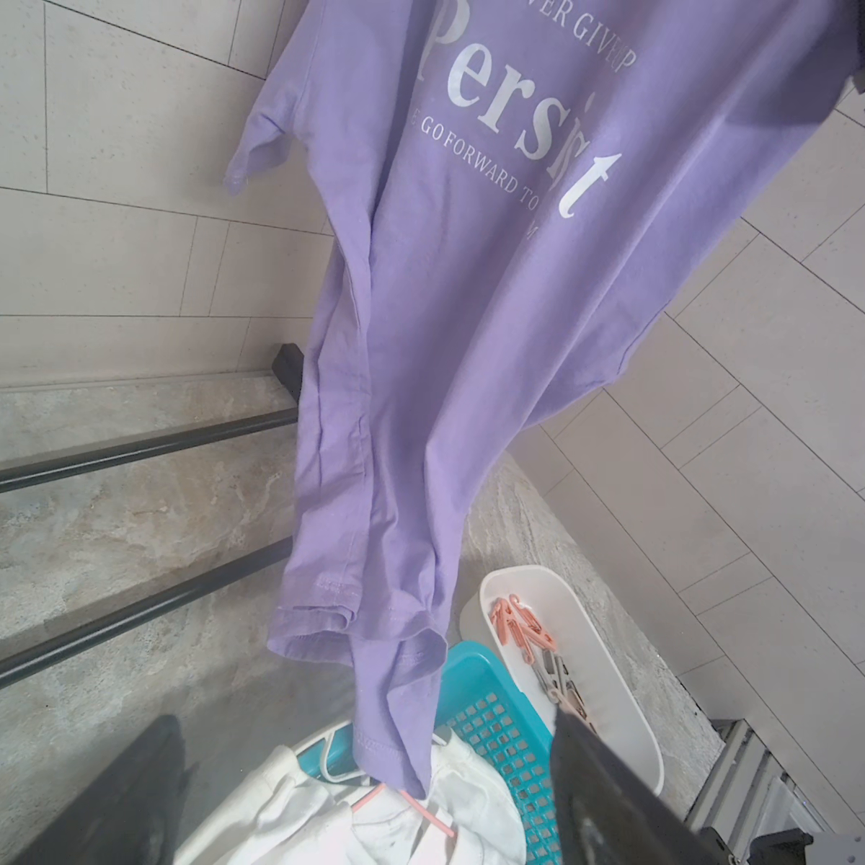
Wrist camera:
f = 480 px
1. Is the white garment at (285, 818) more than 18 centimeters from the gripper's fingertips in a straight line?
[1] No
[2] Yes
[2]
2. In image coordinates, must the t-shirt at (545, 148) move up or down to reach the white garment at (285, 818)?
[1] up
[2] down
[2]
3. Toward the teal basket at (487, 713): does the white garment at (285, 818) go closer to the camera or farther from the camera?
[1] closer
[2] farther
[2]
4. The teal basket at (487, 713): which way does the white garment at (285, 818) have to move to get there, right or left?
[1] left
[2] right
[2]
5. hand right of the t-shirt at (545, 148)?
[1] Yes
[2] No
[2]
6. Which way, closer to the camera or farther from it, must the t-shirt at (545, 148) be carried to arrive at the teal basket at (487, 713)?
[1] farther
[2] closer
[1]
